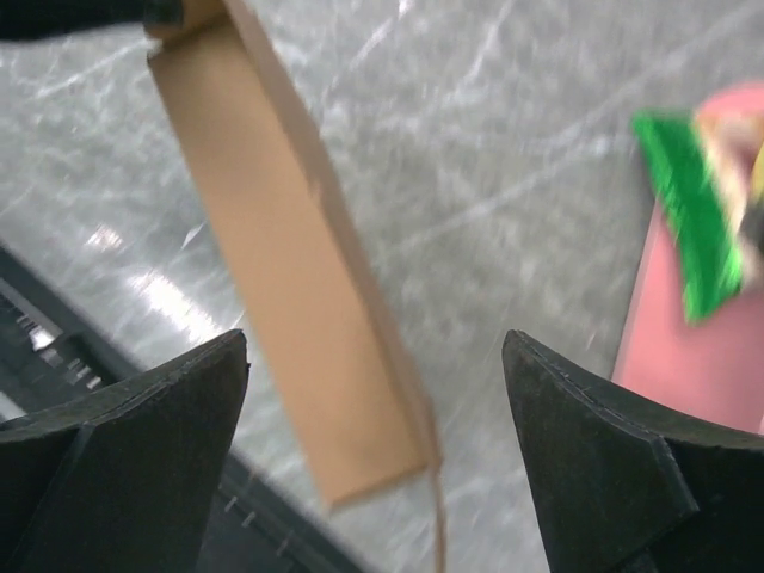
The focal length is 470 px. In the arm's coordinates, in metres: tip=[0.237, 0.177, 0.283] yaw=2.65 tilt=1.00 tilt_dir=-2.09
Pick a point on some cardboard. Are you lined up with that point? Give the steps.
Cardboard: at (343, 370)
Where the gripper would land, going straight down: (375, 342)
Offset right in the picture ≈ -0.015 m
Offset up in the picture ≈ -0.014 m
Picture right, in the arm's axes = (cos(yaw), sin(yaw)) = (cos(2.65), sin(2.65)) = (-0.882, 0.472)
Picture up, in the arm's axes = (-sin(yaw), cos(yaw)) = (-0.472, -0.882)
Move = offset right · picture right + offset up · picture up = -0.015 · (-0.882, 0.472) + (-0.014) · (-0.472, -0.882) = (0.020, 0.005) m
Target = tip + move = (0.237, 0.177) + (0.020, 0.005) = (0.257, 0.182) m
Distance to move = √(0.020² + 0.005²) = 0.021 m
Lined up (within 0.02 m)? 0.021 ≥ 0.02, so no
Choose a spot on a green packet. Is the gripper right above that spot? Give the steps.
Green packet: at (698, 161)
Where the gripper would land, going straight down: (375, 342)
Offset right in the picture ≈ 0.253 m
Offset up in the picture ≈ 0.140 m
Picture right, in the arm's axes = (cos(yaw), sin(yaw)) = (cos(2.65), sin(2.65)) = (-0.882, 0.472)
Picture up, in the arm's axes = (-sin(yaw), cos(yaw)) = (-0.472, -0.882)
Move = offset right · picture right + offset up · picture up = 0.253 · (-0.882, 0.472) + 0.140 · (-0.472, -0.882) = (-0.289, -0.004) m
Target = tip + move = (0.237, 0.177) + (-0.289, -0.004) = (-0.052, 0.173) m
Distance to move = √((-0.289)² + (-0.004)²) = 0.289 m
Lined up (within 0.02 m)? 0.289 ≥ 0.02, so no
